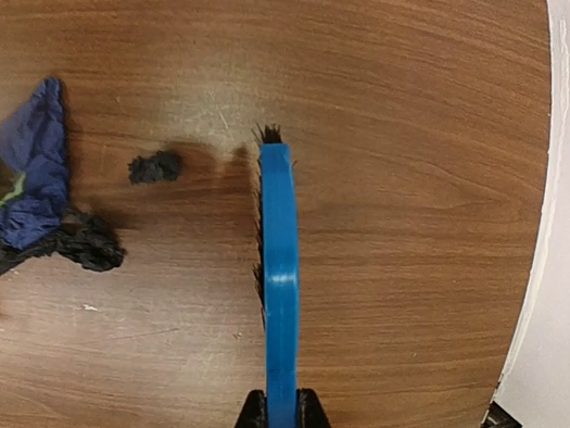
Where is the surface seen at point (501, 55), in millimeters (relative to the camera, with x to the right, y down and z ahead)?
(180, -130, 251)

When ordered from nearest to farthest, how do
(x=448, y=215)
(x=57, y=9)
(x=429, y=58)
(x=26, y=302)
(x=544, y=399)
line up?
(x=57, y=9) < (x=26, y=302) < (x=429, y=58) < (x=448, y=215) < (x=544, y=399)

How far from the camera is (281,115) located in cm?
22.0

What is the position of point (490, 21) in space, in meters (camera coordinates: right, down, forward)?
(0.171, -0.158, 0.244)

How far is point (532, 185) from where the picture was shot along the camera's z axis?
0.277 metres

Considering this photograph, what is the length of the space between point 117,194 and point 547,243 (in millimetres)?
371

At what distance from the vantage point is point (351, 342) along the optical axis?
257 millimetres

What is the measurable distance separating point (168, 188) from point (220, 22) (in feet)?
0.351

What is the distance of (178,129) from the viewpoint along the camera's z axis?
20.8cm

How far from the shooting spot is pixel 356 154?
0.235m

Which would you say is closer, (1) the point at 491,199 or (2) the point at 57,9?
(2) the point at 57,9

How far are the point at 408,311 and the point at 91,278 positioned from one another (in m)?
0.226

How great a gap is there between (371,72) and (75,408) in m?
0.323

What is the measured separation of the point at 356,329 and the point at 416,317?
0.051 metres

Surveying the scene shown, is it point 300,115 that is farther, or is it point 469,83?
point 469,83

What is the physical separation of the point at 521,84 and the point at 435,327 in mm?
219

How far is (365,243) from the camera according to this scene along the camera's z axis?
246 millimetres

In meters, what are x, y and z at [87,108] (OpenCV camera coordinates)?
(-0.118, -0.064, 0.193)

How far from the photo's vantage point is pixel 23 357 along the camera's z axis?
205 millimetres

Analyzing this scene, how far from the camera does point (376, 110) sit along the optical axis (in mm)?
233

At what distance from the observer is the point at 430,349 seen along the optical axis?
0.277 m

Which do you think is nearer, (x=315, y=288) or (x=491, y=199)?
(x=315, y=288)

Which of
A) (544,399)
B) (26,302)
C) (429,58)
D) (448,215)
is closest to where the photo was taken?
(26,302)
